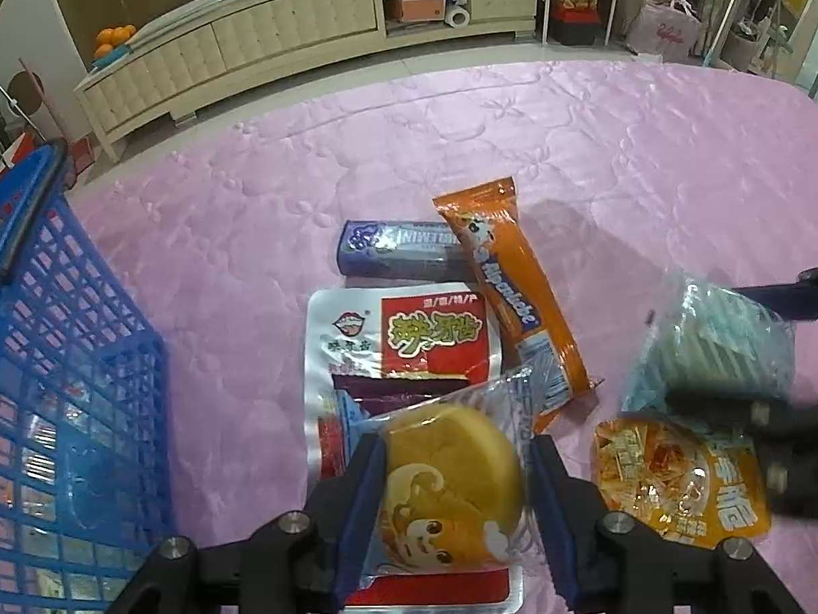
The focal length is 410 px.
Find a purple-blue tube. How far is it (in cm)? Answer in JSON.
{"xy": [400, 247], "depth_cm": 18.9}
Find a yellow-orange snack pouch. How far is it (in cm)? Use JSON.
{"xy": [677, 490], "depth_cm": 14.3}
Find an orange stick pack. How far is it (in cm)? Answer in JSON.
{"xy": [515, 288], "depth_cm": 16.0}
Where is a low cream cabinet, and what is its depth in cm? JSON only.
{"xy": [313, 25], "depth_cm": 102.9}
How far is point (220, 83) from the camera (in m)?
1.063
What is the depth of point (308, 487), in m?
0.150
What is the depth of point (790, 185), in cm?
24.7
